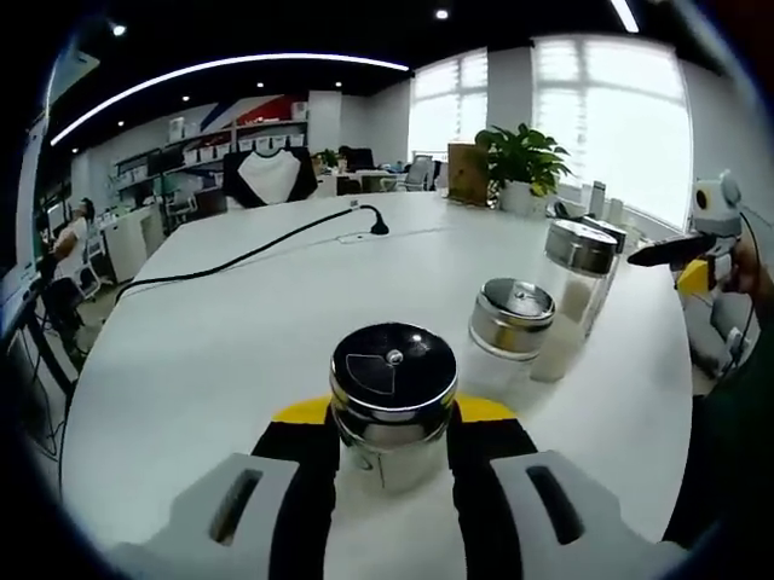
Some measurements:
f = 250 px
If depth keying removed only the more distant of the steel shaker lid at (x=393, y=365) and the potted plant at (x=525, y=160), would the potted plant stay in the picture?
No
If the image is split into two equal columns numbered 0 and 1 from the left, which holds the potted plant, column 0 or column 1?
Column 1
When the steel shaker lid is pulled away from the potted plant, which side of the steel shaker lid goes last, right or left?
Right
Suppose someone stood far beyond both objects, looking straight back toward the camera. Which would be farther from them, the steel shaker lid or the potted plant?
The steel shaker lid
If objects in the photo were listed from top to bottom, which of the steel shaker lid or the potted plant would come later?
The steel shaker lid
